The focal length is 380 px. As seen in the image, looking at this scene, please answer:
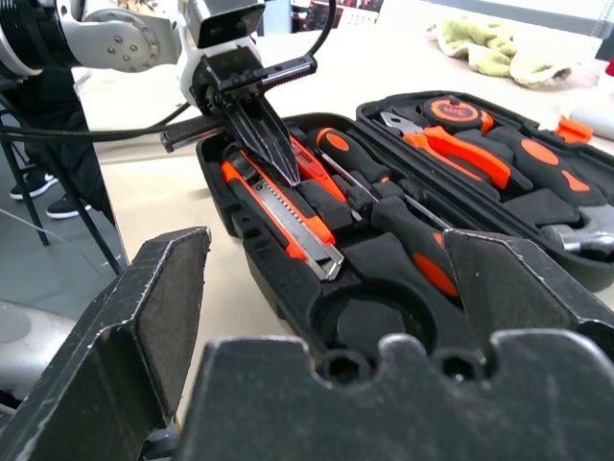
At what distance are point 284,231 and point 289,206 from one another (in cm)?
2.3

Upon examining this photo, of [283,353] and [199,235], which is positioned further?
[199,235]

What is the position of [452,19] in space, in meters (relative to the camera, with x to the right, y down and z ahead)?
(0.255, -0.357, 0.637)

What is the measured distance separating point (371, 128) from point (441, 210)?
0.374 ft

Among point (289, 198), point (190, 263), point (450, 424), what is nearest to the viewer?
point (450, 424)

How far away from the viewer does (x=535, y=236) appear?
0.22 m

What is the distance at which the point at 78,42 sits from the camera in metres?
0.28

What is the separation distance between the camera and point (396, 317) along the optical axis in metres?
0.18

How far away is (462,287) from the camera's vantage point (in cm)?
9.2

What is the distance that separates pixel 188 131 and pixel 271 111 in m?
0.06

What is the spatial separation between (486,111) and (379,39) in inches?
15.37

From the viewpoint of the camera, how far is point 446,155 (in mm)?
310

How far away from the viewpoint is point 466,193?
25.0cm

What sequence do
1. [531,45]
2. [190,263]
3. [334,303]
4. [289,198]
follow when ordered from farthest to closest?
1. [531,45]
2. [289,198]
3. [334,303]
4. [190,263]

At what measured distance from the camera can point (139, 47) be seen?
281 mm

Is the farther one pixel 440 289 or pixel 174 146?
pixel 174 146

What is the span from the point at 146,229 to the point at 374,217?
15.3 cm

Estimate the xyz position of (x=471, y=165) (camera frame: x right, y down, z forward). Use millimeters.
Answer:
(133, -50, 295)

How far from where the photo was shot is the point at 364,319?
7.23 inches

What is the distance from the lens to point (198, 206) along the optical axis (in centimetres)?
27.2

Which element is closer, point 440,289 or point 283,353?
point 283,353

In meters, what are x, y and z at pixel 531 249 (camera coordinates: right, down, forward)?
(0.045, 0.004, 0.074)

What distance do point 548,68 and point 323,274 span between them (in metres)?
0.54
